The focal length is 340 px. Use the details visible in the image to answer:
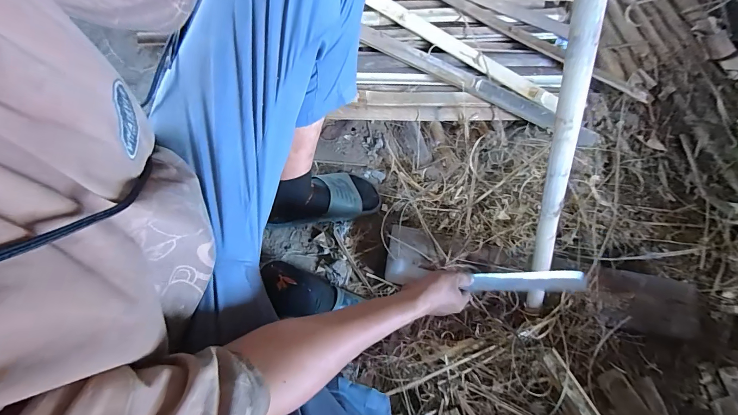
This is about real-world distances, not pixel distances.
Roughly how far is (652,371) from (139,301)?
0.916 meters

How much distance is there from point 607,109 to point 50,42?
42.67 inches

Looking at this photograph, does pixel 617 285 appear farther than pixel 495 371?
Yes

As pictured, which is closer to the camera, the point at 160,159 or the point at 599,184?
the point at 160,159

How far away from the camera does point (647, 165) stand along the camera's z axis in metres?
0.863

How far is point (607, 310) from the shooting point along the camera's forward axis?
70.1cm

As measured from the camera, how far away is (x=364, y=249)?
76.3 cm

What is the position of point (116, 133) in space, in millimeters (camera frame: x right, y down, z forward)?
(-191, -56, 255)

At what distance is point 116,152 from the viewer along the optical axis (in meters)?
0.252

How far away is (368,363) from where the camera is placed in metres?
0.668

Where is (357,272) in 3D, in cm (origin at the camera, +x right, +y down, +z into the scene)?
(-2.4, 14.4, 73.9)

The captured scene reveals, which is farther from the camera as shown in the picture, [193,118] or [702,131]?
[702,131]

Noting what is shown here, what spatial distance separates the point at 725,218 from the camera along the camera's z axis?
2.736 ft

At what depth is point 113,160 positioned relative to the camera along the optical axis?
0.810 ft

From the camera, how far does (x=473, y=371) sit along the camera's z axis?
0.629 meters

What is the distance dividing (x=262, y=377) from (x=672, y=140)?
1.114 m

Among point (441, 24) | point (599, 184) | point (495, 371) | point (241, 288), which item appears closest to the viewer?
point (241, 288)

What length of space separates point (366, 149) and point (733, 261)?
90.0cm

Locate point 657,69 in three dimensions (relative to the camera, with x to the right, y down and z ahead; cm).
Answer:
(80.0, -38.4, 93.5)

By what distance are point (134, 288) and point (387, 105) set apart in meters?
0.686

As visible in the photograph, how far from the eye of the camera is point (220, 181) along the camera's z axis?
0.425 m

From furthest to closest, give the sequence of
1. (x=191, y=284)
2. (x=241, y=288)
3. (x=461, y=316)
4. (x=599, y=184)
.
1. (x=599, y=184)
2. (x=461, y=316)
3. (x=241, y=288)
4. (x=191, y=284)

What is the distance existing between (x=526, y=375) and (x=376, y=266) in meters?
0.358
